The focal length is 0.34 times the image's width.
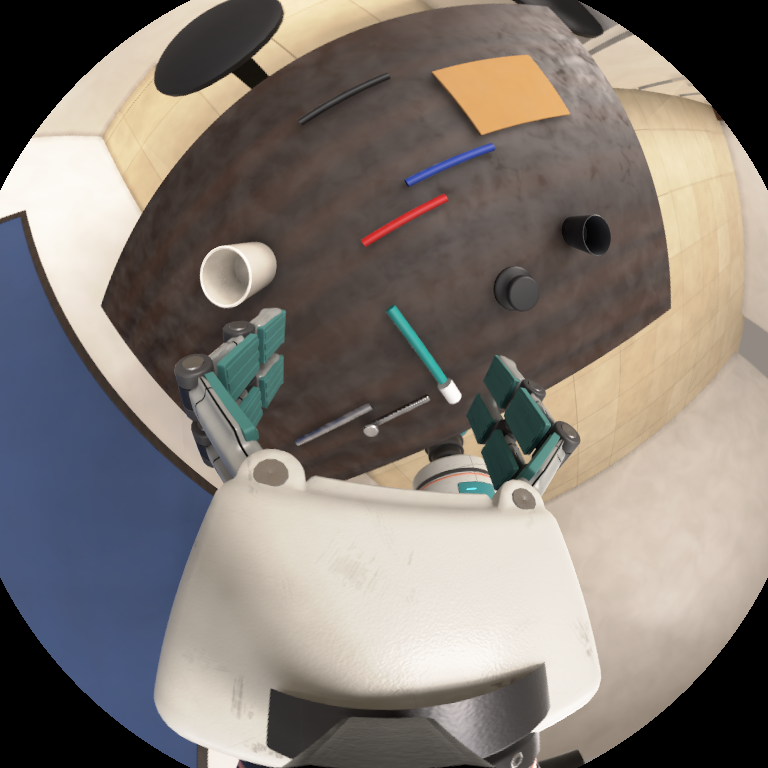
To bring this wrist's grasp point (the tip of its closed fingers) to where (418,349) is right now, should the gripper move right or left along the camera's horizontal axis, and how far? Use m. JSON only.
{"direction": "right", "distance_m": 0.049}

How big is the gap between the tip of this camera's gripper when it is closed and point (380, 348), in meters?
0.24

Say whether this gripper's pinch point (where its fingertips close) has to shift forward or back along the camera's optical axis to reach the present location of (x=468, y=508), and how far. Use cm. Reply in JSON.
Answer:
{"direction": "back", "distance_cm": 9.5}

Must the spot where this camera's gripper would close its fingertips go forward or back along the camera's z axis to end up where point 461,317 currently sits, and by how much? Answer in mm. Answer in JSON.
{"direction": "forward", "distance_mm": 212}

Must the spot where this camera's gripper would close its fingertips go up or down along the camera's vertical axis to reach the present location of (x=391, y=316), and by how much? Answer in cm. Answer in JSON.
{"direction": "up", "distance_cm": 8.3}

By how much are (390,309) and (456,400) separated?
7.35 inches

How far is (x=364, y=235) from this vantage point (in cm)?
29.9

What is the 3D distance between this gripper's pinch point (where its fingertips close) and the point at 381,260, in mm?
229

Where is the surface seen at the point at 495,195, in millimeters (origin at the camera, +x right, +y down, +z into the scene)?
(149, -252, 260)

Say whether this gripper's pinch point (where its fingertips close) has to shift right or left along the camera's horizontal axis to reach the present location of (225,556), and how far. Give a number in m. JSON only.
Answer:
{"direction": "left", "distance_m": 0.027}

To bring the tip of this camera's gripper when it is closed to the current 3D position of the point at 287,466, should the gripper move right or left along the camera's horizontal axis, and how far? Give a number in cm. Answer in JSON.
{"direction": "left", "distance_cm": 2.2}

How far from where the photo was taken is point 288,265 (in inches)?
12.49

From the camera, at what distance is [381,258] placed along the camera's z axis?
0.32 metres

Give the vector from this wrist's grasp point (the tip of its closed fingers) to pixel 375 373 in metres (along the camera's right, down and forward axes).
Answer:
(-0.015, -0.007, 0.265)

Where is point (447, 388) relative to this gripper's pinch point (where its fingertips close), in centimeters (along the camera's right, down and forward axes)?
(10.0, 1.7, 25.7)

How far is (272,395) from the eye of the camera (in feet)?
0.44

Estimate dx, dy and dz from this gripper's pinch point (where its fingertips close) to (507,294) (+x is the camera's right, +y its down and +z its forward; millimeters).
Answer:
(165, -111, 159)

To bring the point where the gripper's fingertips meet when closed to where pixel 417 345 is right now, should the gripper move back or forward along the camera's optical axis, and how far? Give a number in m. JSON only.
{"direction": "forward", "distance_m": 0.221}
